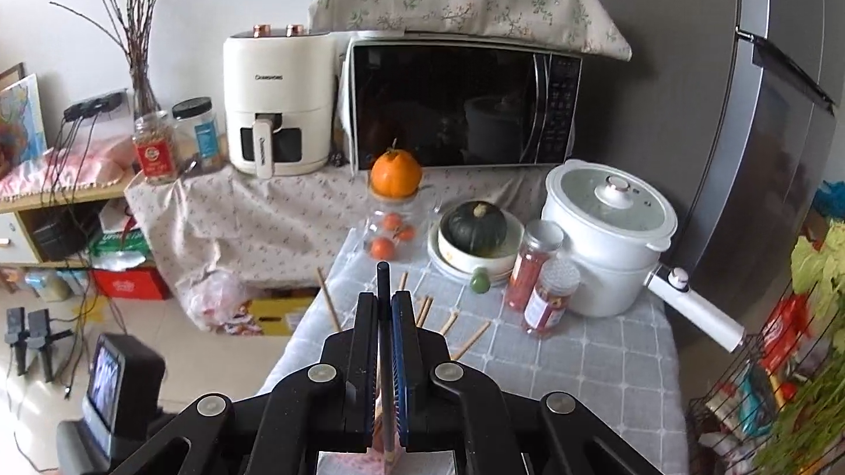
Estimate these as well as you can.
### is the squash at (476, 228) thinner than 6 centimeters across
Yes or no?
no

